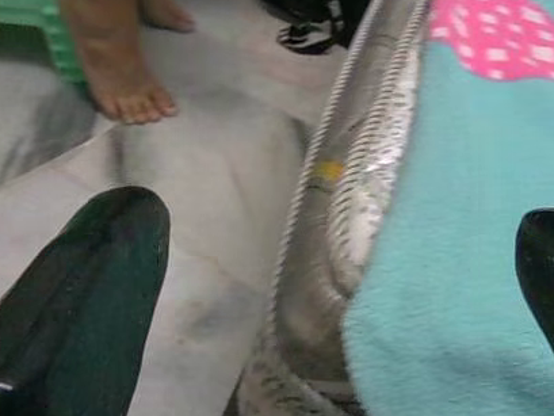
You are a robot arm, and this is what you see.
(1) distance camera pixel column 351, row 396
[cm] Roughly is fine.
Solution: 24 centimetres
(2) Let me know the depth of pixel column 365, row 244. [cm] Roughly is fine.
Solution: 25 centimetres
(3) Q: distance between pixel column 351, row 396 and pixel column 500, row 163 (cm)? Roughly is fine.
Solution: 14 centimetres
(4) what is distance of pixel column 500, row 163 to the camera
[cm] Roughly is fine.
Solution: 28 centimetres
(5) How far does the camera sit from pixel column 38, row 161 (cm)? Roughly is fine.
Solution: 82 centimetres
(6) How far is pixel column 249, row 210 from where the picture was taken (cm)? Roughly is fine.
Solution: 80 centimetres
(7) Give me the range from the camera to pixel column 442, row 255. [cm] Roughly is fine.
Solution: 23 centimetres
